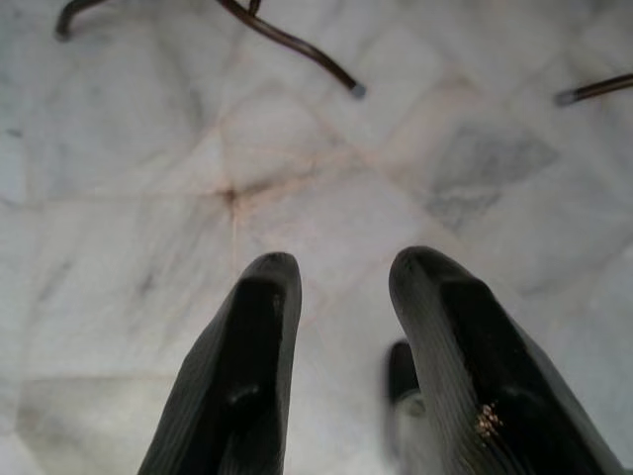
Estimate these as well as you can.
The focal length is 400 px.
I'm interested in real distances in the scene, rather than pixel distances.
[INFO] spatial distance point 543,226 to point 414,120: 12.4 in
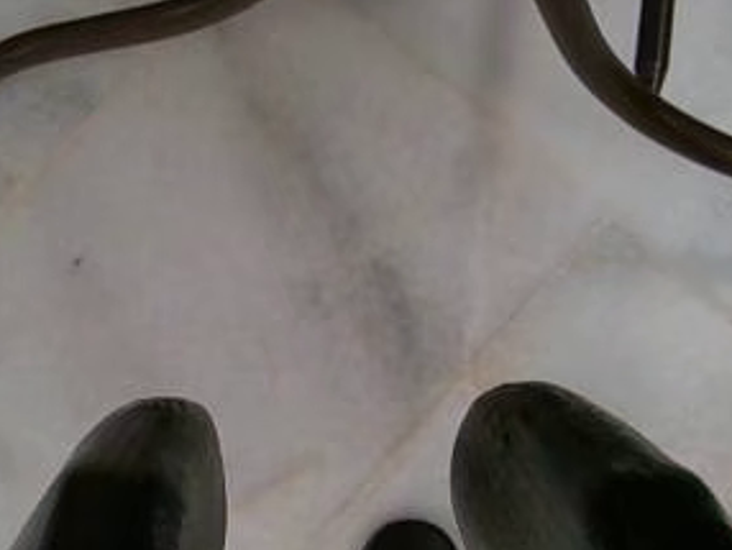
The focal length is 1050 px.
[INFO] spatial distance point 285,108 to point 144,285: 6.2 in
